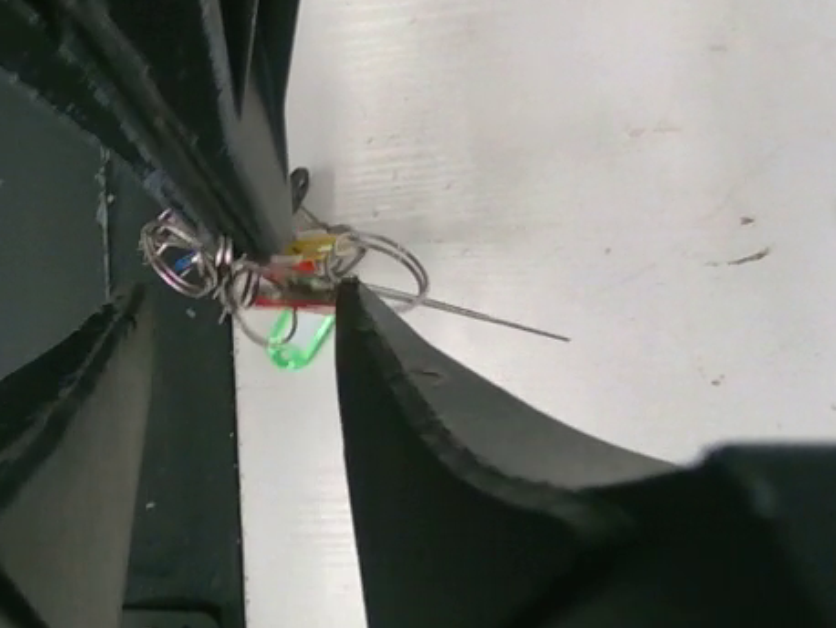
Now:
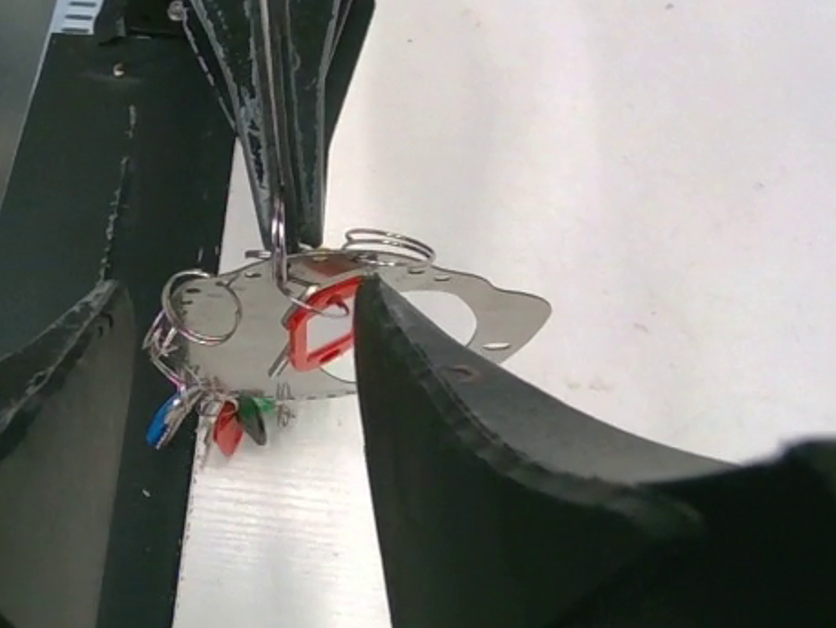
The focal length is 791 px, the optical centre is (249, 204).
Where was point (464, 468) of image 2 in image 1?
on the gripper
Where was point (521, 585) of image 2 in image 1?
on the gripper
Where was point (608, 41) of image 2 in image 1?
out of view
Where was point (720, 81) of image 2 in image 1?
out of view
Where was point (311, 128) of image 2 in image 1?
moved
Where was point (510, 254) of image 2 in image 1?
out of view
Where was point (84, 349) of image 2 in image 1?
on the gripper
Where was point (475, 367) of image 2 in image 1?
on the gripper
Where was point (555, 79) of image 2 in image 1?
out of view
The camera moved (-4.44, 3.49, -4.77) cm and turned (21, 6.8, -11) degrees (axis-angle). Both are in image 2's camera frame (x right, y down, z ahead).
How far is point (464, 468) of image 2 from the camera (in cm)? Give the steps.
Same point in image 1: it moves with the camera, so can't triangulate
Estimated depth ≈ 7.4 cm
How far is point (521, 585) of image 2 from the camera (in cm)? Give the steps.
Same point in image 1: it moves with the camera, so can't triangulate
Estimated depth ≈ 6.0 cm
